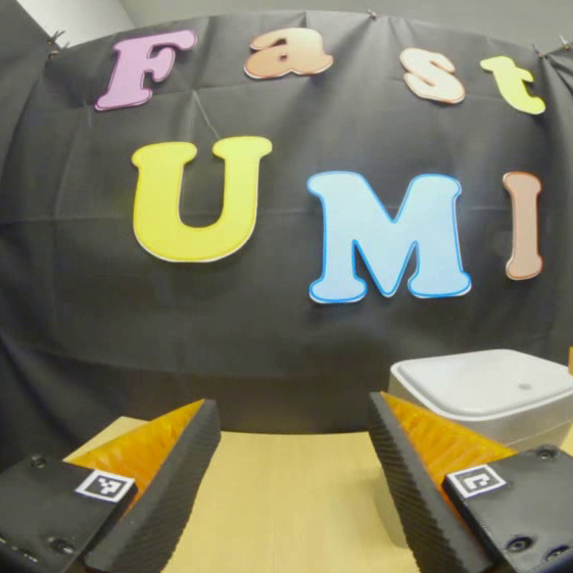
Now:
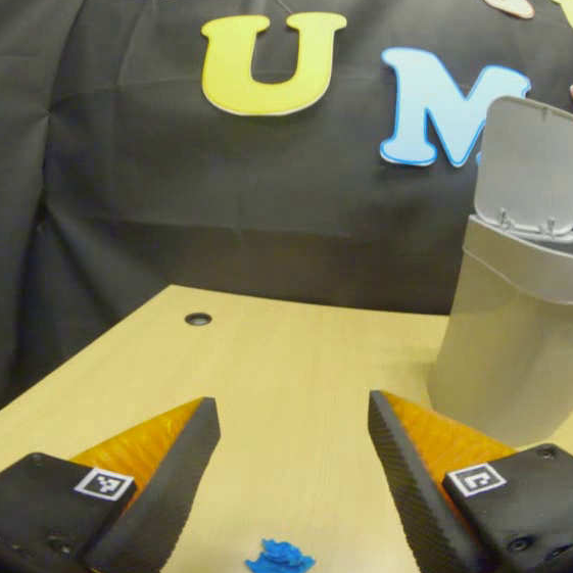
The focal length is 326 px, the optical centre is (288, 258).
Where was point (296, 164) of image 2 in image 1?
[228, 309]
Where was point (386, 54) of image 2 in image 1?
[312, 182]
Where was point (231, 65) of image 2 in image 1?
[160, 204]
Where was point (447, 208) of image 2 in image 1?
[381, 340]
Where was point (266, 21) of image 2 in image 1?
[193, 149]
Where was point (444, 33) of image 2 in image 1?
[372, 143]
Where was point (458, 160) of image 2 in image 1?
[388, 291]
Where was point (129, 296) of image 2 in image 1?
[83, 424]
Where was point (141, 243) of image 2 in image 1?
[88, 379]
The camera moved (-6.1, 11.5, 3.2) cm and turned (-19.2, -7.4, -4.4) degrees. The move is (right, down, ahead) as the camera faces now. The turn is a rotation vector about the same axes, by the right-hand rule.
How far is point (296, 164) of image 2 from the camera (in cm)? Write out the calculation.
Match in image 1: (228, 309)
Lens distortion: too large to triangulate
Depth ≈ 70.6 cm
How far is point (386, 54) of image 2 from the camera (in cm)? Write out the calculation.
Match in image 1: (312, 182)
Lens distortion: too large to triangulate
Depth ≈ 58.5 cm
